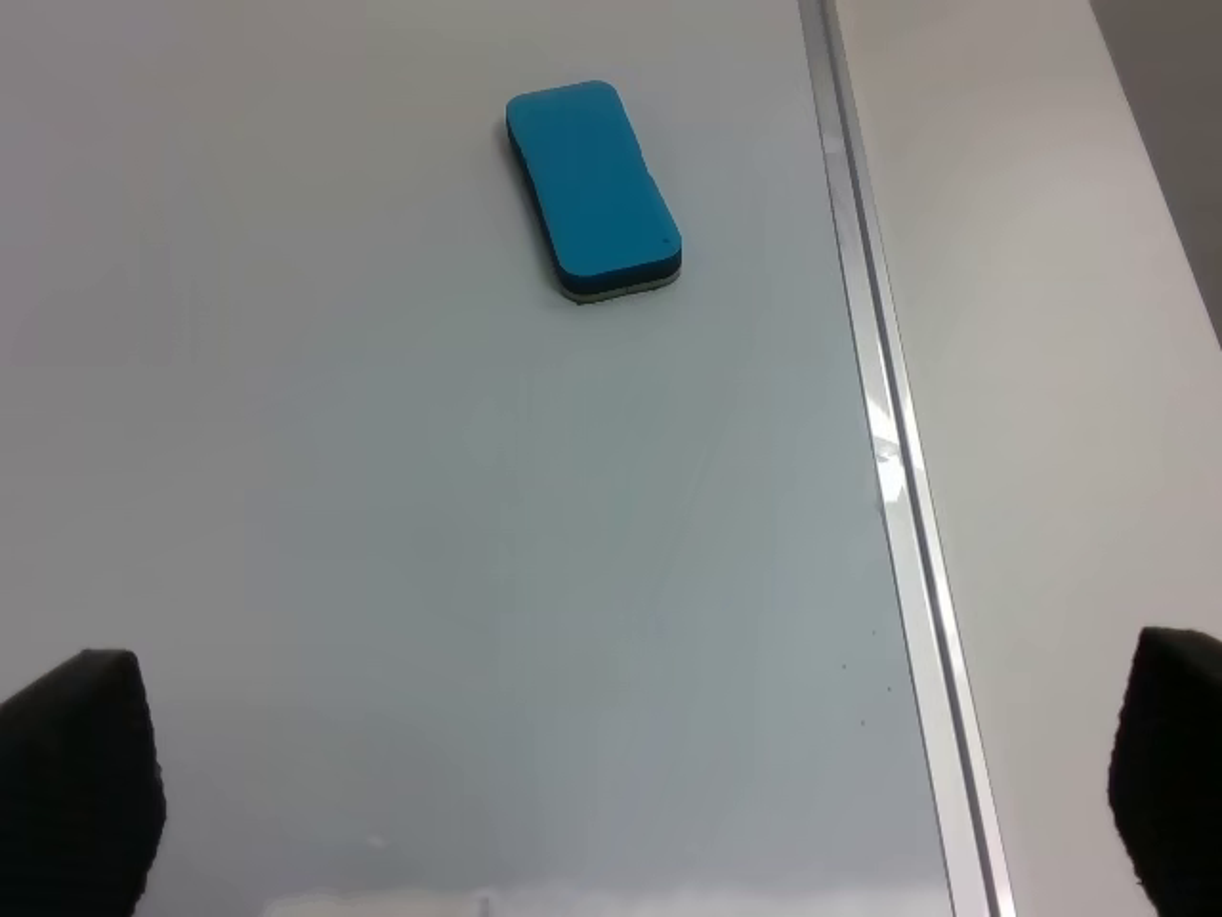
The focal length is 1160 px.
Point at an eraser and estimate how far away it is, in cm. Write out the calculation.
Location: (594, 190)
Endpoints: (536, 210), (648, 171)
Size in pixels = √((648 − 536)² + (210 − 171)²) = 119 px
Physical size ≈ 5.2 cm
Distance = focal length × physical size / size in pixels = 1160 × 5.2 / 119 = 50.7 cm
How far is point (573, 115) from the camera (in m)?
0.517
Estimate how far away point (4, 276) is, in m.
0.498
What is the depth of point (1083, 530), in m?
0.445
